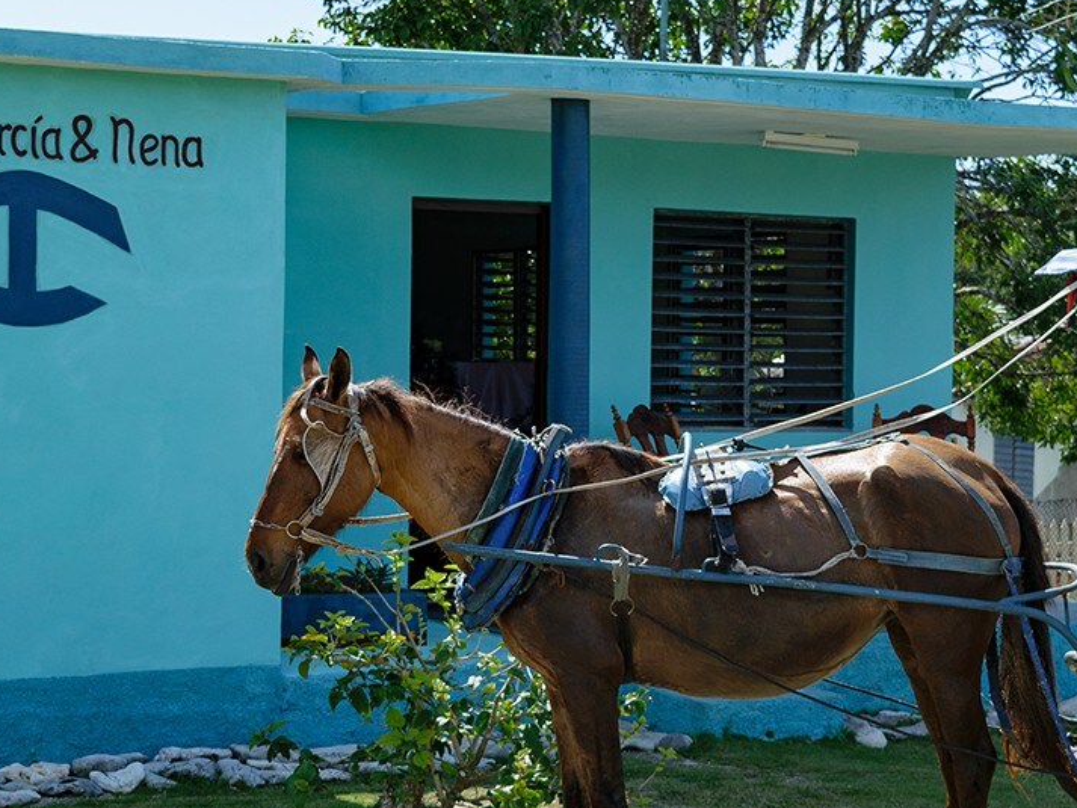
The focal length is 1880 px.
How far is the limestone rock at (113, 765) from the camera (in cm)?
966.4
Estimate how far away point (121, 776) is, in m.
9.445
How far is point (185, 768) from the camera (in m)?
9.695
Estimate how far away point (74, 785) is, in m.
9.383
